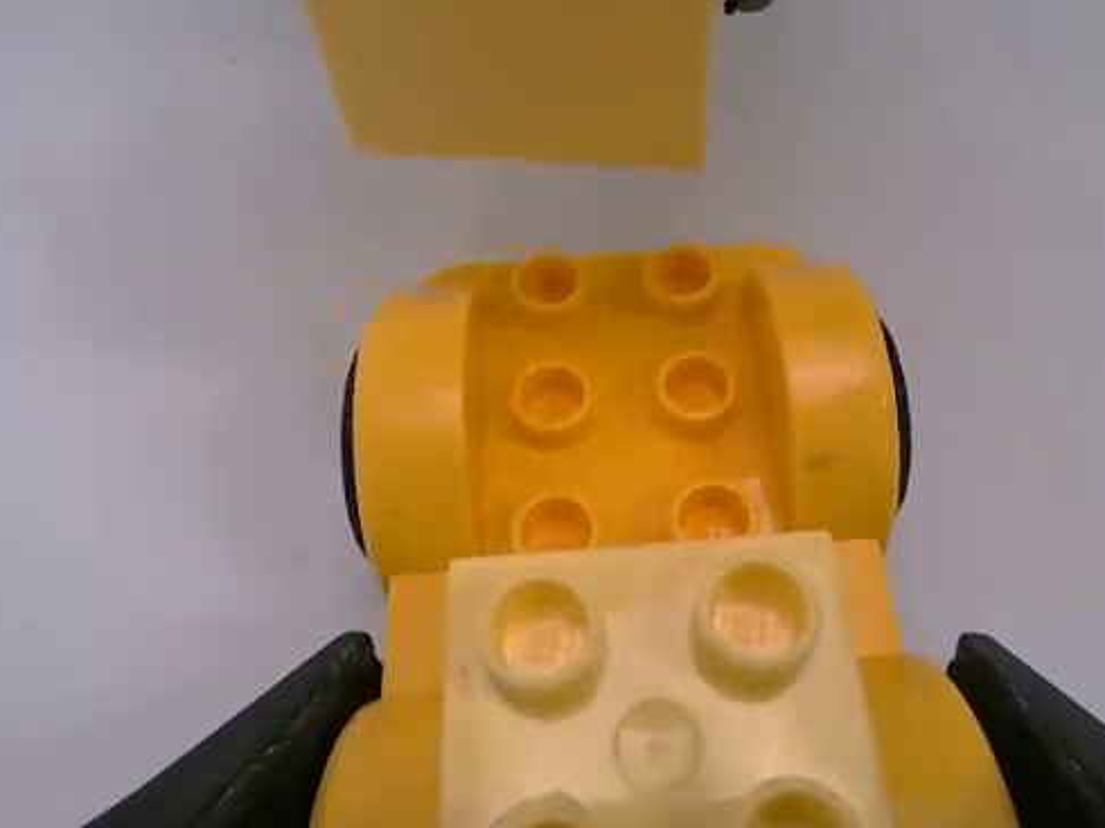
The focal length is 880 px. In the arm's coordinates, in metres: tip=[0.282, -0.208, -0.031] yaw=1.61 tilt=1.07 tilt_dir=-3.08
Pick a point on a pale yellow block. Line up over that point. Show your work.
Pale yellow block: at (659, 743)
Spot straight below the gripper: (657, 686)
Offset right in the image ~ 0.002 m
Offset up in the image ~ -0.012 m
Image right, in the arm's axes = (cos(yaw), sin(yaw)) = (cos(1.61), sin(1.61)) = (-0.039, 0.999)
Image up, in the arm's axes = (-sin(yaw), cos(yaw)) = (-0.999, -0.039)
Move = offset right * image right + offset up * image up = 0.002 * (-0.039, 0.999) + (-0.012) * (-0.999, -0.039) = (0.012, 0.002) m
New position = tip + move = (0.282, -0.208) + (0.012, 0.002) = (0.294, -0.206) m
Distance to move = sqrt(0.012**2 + 0.002**2) = 0.012 m
Already lined up (within 0.02 m)? 0.012 < 0.02, so yes
